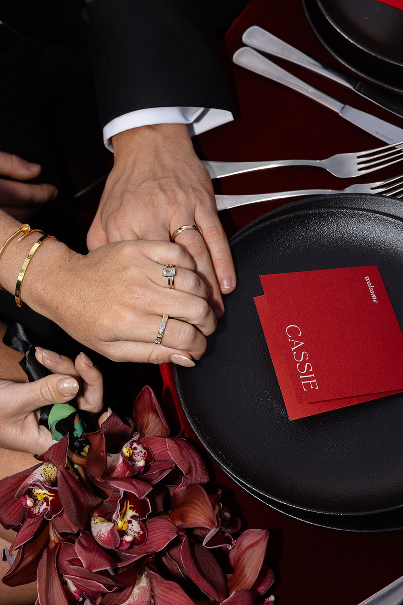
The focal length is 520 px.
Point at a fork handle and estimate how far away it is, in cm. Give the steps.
Pixel: (265, 197)
Edges: (215, 203), (337, 189)
Apparent size = sqrt((337 - 215)**2 + (203 - 189)**2) = 123 px
Real size ~ 9.4 cm
Depth = focal length * real size / apparent size = 520 * 9.4 / 123 = 39.7 cm
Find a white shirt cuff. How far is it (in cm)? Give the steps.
Pixel: (167, 117)
Edges: (104, 126), (231, 113)
Apparent size = sqrt((231 - 104)**2 + (126 - 113)**2) = 128 px
Real size ~ 10.5 cm
Depth = focal length * real size / apparent size = 520 * 10.5 / 128 = 42.7 cm
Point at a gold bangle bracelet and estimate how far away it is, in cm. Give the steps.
Pixel: (25, 268)
Edges: (15, 303), (43, 234)
Apparent size = sqrt((43 - 15)**2 + (303 - 234)**2) = 74 px
Real size ~ 5.6 cm
Depth = focal length * real size / apparent size = 520 * 5.6 / 74 = 39.4 cm
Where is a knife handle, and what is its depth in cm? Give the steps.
Pixel: (291, 54)
Edges: (244, 31), (353, 84)
Apparent size = sqrt((353 - 244)**2 + (84 - 31)**2) = 121 px
Real size ~ 9.8 cm
Depth = focal length * real size / apparent size = 520 * 9.8 / 121 = 42.1 cm
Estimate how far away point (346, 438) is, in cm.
32.5
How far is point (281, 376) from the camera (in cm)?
33.3
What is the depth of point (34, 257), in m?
0.388
